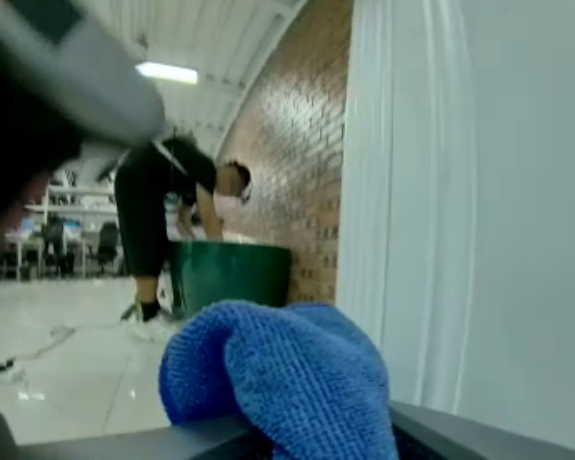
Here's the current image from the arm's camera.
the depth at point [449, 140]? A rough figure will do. 4 in.
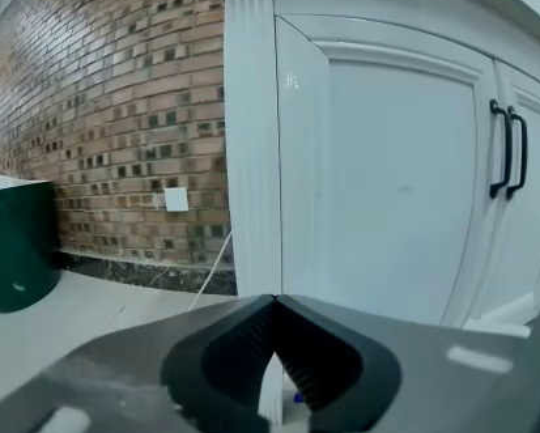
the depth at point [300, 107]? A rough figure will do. 6 in.
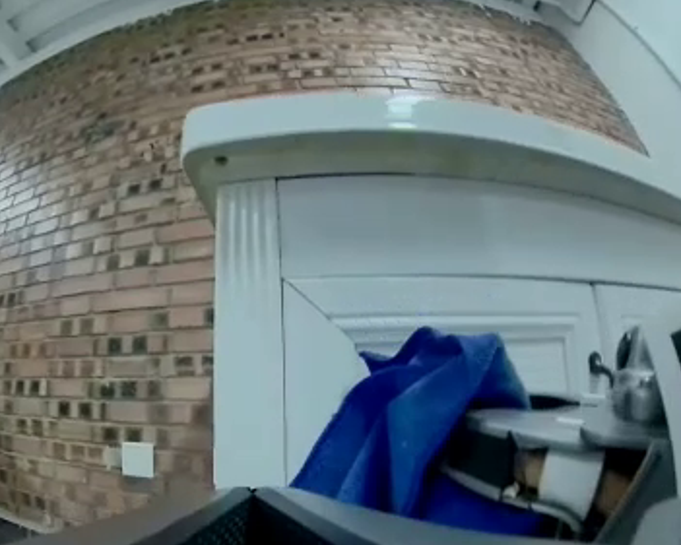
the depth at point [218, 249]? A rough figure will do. 8 in.
